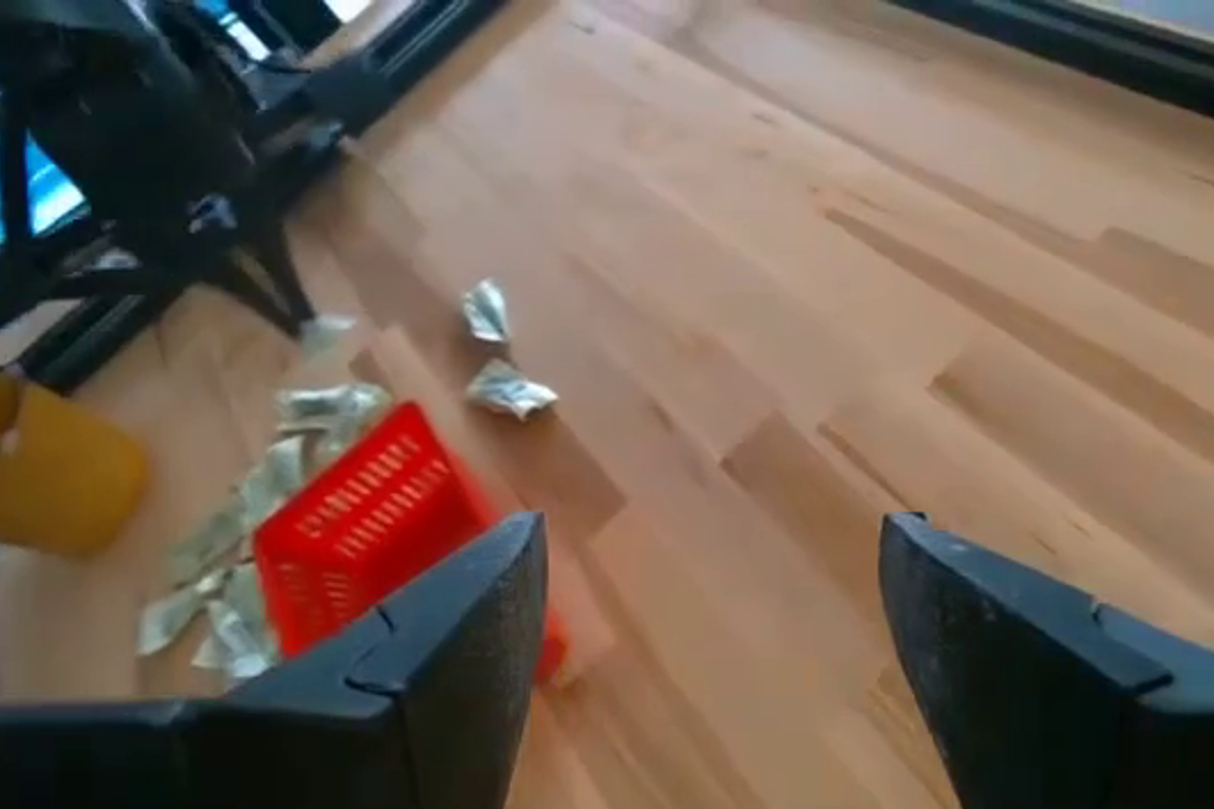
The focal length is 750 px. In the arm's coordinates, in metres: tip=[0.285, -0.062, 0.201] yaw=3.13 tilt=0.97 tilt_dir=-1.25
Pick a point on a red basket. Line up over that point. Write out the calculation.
Red basket: pixel (389, 513)
Where the gripper would land: (920, 727)
Error right in the image: about -0.253 m
Error up in the image: about 0.118 m
Image right, in the arm's axes = (cos(yaw), sin(yaw)) = (cos(3.13), sin(3.13)) = (-1.000, 0.012)
Image up, in the arm's axes = (-sin(yaw), cos(yaw)) = (-0.012, -1.000)
Move = error right * image right + error up * image up = -0.253 * (-1.000, 0.012) + 0.118 * (-0.012, -1.000) = (0.252, -0.121) m
Goal = tip + move = (0.285, -0.062) + (0.252, -0.121) = (0.537, -0.183) m
Distance to move = sqrt(0.252^2 + (-0.121)^2) = 0.280 m
Already lined up (within 0.02 m)? 0.280 >= 0.02, so no
